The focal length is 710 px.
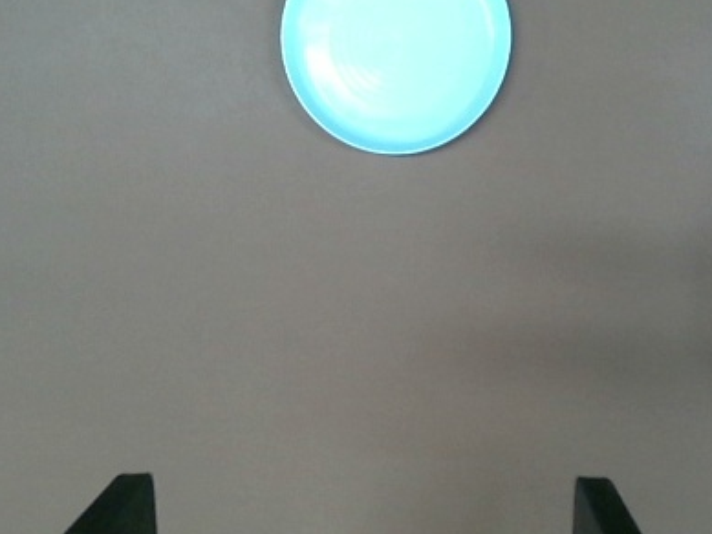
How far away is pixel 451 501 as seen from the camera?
65.2 cm

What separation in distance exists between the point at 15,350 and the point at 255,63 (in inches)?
13.43

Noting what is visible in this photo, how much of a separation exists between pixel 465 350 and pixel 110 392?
0.326 metres

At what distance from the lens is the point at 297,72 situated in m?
0.584

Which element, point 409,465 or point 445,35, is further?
point 409,465

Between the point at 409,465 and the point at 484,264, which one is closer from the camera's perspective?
the point at 484,264

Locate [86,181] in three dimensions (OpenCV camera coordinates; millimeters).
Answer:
(-234, -75, 634)

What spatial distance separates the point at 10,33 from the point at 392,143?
34.0 centimetres

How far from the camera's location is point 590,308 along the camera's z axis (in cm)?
60.7

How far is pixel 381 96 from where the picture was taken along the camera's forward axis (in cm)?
58.9

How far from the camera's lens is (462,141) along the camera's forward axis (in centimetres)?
59.4

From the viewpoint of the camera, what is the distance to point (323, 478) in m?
0.661

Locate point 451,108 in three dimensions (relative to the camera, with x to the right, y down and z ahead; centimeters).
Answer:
(8.0, -13.2, 58.4)

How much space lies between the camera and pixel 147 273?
0.643 metres

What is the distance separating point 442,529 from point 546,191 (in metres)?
0.325

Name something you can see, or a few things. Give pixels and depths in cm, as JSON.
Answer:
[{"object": "blue plate", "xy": [398, 37], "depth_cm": 58.0}]

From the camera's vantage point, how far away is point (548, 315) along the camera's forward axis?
612 mm
